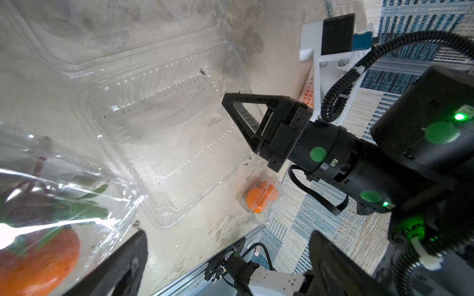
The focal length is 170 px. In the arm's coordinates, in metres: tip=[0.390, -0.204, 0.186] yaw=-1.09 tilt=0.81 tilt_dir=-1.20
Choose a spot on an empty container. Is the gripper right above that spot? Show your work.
Empty container: pixel (158, 133)
Going straight down, the gripper lands at: (125, 135)
Gap right in the picture ~ 0.037 m
Gap up in the picture ~ -0.013 m
Picture right, in the arm's axes = (cos(yaw), sin(yaw)) = (cos(-1.09), sin(-1.09)) = (0.462, -0.887)
Picture up, in the arm's axes = (-sin(yaw), cos(yaw)) = (0.887, 0.462)
Move = gap right * picture right + gap up * picture up = 0.037 * (0.462, -0.887) + (-0.013) * (0.887, 0.462) = (0.006, -0.039) m
New position = tip + move = (0.390, -0.204) + (0.006, -0.039) = (0.396, -0.243) m
Distance to move = sqrt(0.006**2 + (-0.039)**2) = 0.039 m
Lined up (within 0.02 m)? 0.039 >= 0.02, so no
